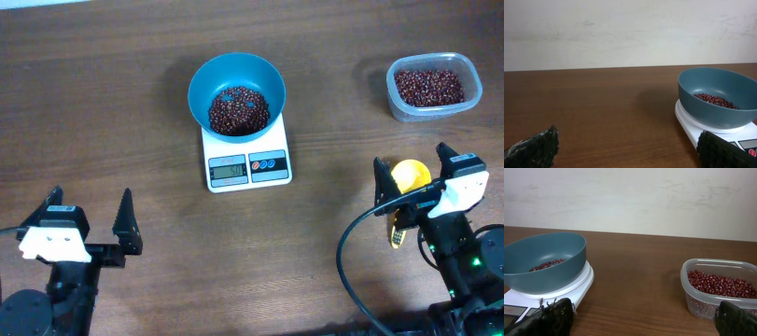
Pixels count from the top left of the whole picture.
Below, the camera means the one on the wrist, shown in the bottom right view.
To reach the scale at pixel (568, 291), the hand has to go left.
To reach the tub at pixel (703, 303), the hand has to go right.
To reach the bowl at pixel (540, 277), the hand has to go left.
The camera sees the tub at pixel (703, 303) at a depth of 24.9 cm.
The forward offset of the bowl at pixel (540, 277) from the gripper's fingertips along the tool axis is 13.2 cm.
